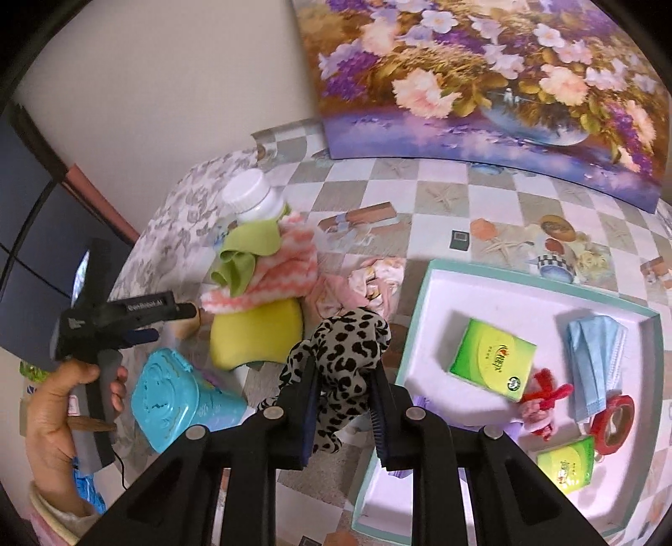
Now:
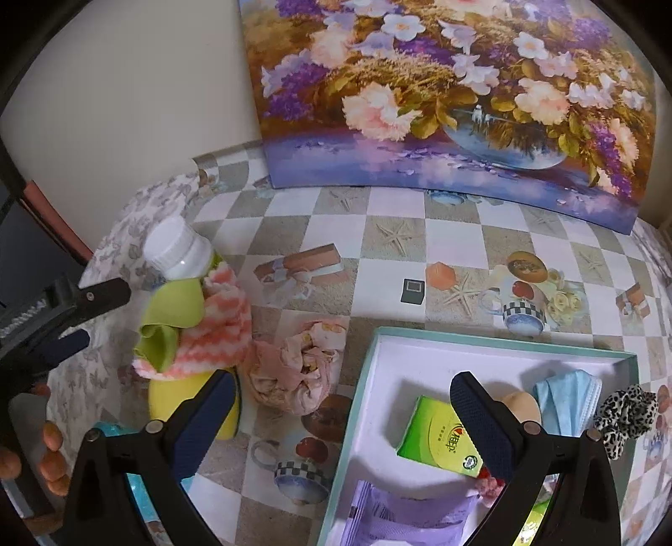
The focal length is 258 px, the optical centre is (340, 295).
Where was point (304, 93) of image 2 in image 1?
[358, 76]
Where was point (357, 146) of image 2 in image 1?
[407, 122]
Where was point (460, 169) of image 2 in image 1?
[496, 144]
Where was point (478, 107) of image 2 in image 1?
[508, 90]
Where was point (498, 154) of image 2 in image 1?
[528, 131]
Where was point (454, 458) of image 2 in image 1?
[499, 378]
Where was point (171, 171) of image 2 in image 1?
[227, 148]
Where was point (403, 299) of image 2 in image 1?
[452, 246]
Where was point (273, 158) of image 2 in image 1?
[332, 132]
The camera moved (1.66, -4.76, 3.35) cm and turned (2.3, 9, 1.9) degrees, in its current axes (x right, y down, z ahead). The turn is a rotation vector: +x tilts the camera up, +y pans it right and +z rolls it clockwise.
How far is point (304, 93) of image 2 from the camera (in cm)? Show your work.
Same point in image 1: (358, 76)
Lens distortion: too large to triangulate
Depth by eye: about 23.2 cm
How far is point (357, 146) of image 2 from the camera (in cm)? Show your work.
Same point in image 1: (407, 122)
Lens distortion: too large to triangulate
Depth by eye: about 27.3 cm
